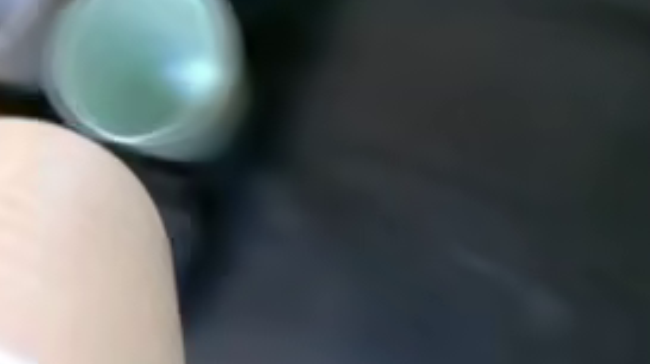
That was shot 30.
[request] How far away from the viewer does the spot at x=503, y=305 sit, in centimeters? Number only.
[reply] 36.5
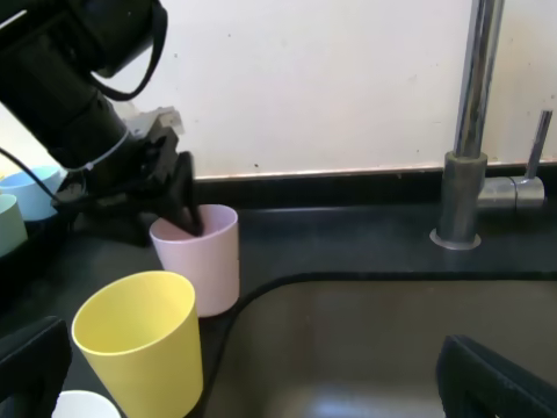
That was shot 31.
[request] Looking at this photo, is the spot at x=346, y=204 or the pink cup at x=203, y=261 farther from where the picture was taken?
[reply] spot at x=346, y=204
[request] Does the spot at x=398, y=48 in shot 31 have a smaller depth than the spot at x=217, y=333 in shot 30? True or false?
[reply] false
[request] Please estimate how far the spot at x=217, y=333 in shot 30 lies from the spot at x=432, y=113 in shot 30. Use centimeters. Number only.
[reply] 14.6
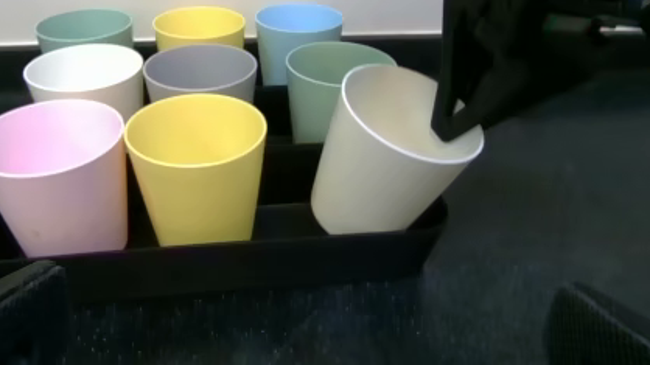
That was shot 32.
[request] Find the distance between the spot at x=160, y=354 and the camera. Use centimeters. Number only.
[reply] 25.7
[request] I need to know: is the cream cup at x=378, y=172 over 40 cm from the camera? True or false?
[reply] false
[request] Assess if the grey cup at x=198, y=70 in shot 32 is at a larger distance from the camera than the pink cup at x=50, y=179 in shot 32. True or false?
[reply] true
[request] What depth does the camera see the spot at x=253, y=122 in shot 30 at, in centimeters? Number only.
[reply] 39.1
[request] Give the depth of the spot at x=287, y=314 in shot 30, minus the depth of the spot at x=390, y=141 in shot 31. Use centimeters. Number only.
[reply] -11.5
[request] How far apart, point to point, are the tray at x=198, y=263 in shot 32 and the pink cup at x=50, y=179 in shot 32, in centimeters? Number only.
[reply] 8.8
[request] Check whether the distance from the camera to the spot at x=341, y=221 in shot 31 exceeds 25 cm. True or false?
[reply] true
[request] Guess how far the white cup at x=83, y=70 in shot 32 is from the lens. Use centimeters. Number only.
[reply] 35.5
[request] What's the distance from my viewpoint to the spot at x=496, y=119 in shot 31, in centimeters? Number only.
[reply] 47.0
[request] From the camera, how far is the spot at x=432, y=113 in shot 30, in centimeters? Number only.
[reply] 38.4
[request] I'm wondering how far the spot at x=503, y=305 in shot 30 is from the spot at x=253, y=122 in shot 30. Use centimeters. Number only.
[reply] 14.5
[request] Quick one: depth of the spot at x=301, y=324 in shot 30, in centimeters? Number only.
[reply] 37.0
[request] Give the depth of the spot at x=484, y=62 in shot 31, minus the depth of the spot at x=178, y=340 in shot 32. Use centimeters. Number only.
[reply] 7.9
